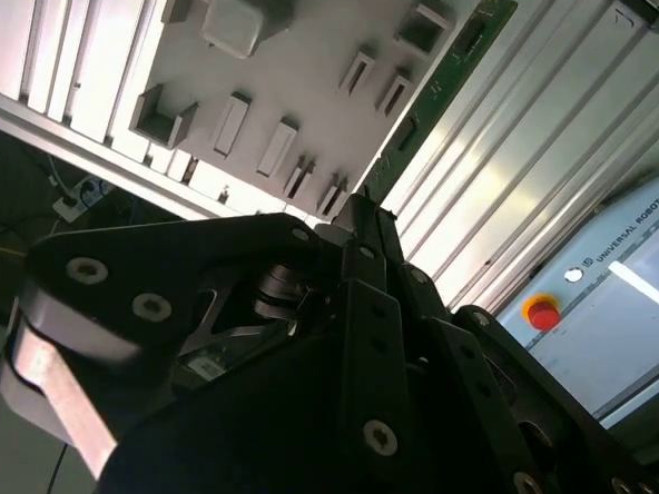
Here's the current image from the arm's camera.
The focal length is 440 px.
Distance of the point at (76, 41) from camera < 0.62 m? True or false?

True.

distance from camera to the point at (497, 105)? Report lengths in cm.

38.7 cm.

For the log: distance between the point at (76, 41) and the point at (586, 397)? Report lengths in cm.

65.7 cm.

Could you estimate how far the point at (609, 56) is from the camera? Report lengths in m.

0.360 m.

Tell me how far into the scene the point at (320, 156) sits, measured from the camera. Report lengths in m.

0.412 m.

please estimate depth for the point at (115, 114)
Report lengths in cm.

41.2 cm.

